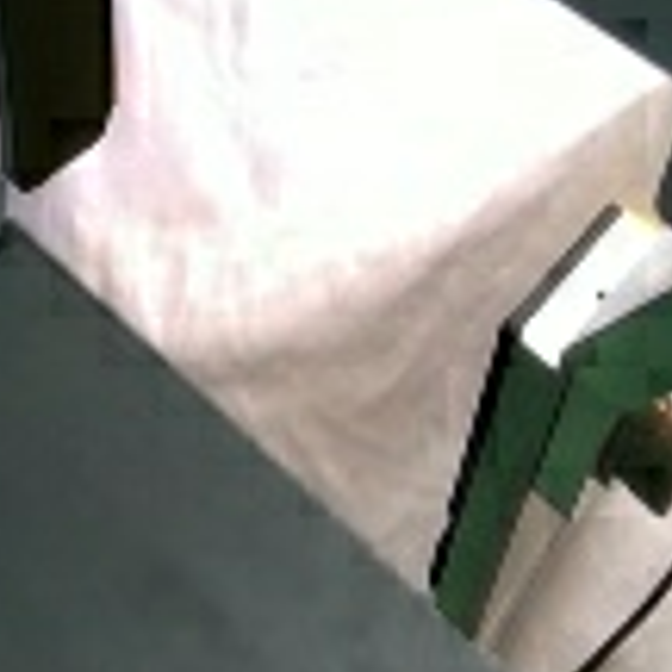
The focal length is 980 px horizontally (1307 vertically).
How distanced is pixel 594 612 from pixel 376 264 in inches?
7.71

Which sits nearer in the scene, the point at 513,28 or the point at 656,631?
the point at 656,631

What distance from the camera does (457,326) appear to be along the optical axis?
592 mm

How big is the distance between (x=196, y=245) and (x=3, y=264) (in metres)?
0.125

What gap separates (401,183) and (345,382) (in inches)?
3.74

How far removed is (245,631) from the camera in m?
0.448

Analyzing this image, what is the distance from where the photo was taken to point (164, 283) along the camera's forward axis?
0.643 meters

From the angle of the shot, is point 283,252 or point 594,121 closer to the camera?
point 594,121

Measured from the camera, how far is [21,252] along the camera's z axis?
0.614 m

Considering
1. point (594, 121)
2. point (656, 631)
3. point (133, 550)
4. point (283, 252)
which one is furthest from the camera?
point (283, 252)

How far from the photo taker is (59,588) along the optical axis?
0.447m

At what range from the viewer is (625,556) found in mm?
559

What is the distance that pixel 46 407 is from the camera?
0.524 metres

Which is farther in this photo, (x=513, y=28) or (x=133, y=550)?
(x=513, y=28)

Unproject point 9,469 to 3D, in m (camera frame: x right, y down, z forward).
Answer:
(-0.170, 0.051, 0.491)

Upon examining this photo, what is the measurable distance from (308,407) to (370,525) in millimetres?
66

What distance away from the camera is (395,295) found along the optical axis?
0.601 metres

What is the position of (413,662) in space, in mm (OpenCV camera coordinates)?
(36, 114, 452)

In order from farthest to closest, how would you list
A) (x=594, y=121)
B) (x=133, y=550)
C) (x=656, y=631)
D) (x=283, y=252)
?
(x=283, y=252) > (x=594, y=121) > (x=656, y=631) > (x=133, y=550)

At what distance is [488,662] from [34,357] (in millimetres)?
282

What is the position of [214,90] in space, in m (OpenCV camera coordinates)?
(-0.083, -0.123, 0.673)

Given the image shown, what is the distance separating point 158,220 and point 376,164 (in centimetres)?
14.8

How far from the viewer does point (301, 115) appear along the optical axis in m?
0.648
